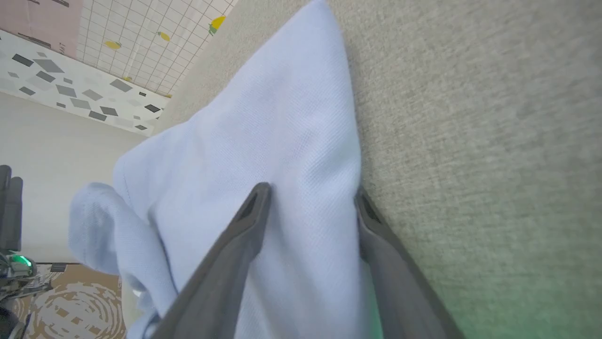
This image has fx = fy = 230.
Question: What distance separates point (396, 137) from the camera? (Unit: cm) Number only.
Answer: 8.7

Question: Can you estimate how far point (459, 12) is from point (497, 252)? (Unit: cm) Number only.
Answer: 7.8

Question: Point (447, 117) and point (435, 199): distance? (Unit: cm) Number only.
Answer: 2.7

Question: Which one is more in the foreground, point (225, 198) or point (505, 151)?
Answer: point (505, 151)

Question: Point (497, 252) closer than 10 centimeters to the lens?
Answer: yes

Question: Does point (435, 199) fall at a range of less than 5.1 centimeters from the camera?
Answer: no

